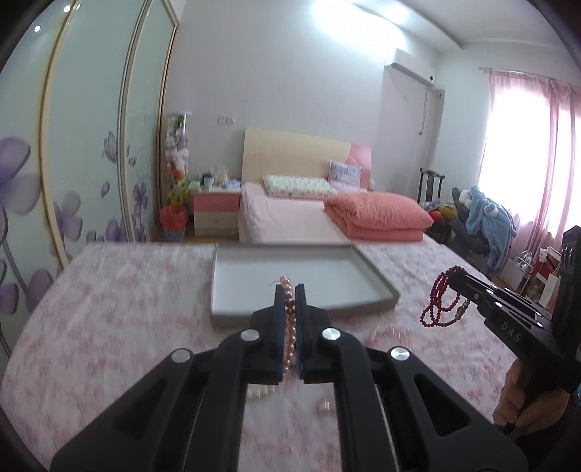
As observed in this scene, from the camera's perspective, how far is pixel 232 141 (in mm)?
2062

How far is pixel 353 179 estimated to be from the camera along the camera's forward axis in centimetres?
234.2

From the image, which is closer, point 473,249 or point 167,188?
point 473,249

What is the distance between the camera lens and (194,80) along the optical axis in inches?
65.22

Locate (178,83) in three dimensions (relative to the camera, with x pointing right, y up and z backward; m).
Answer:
(-1.111, 1.528, -1.620)

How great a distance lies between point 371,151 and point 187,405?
9.461ft

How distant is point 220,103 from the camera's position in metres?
1.855

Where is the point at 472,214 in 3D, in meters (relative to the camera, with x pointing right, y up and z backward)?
(1.705, 0.214, -1.557)

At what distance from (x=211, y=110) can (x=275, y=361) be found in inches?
92.31

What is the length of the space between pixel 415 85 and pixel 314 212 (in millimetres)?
2516

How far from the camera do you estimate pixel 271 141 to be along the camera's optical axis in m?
2.100

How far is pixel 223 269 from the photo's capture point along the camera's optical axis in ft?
1.399

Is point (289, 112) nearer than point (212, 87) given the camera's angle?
No

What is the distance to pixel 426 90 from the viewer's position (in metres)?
2.259

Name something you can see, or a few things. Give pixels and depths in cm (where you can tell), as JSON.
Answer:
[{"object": "nightstand", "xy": [216, 212], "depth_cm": 197.2}, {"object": "shallow grey tray", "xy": [377, 283], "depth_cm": 43.2}, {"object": "orange quilt", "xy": [373, 216], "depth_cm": 132.3}, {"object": "pink pearl bracelet", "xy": [289, 320]}]

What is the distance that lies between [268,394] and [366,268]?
0.344m

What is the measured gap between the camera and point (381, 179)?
8.892 ft

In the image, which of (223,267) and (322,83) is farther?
(322,83)
